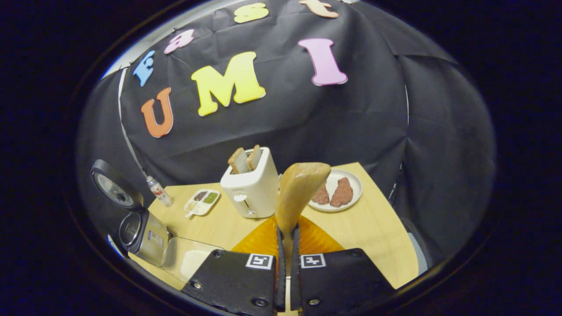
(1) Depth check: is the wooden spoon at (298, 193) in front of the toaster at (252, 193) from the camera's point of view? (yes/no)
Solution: Yes
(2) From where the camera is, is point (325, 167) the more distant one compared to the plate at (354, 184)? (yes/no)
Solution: No
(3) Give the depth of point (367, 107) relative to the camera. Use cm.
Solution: 55.1 centimetres
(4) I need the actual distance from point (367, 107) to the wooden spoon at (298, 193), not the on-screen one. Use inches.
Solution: 27.1 inches
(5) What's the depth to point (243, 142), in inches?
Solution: 26.0 inches
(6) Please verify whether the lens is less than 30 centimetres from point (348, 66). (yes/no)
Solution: No
